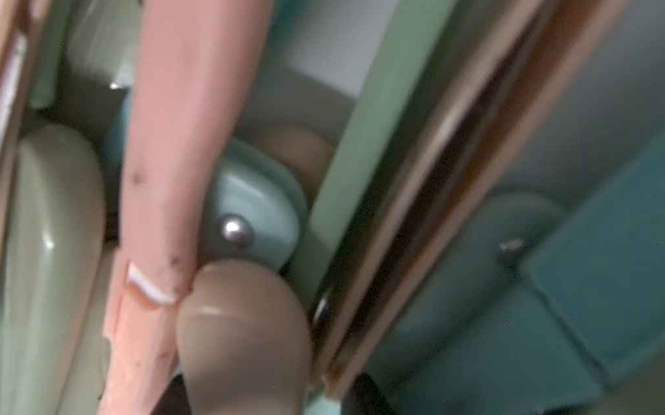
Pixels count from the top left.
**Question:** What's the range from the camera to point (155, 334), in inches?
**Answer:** Point (155, 334) sits about 3.1 in away.

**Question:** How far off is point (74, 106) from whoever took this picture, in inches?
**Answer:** Depth: 2.8 in.

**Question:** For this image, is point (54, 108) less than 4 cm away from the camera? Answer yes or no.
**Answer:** no

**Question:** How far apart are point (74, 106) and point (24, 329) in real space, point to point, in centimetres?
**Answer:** It's about 4.4 cm.

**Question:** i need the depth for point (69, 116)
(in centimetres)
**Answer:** It's about 7.3 cm away.

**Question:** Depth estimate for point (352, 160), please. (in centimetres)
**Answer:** 6.9 cm.

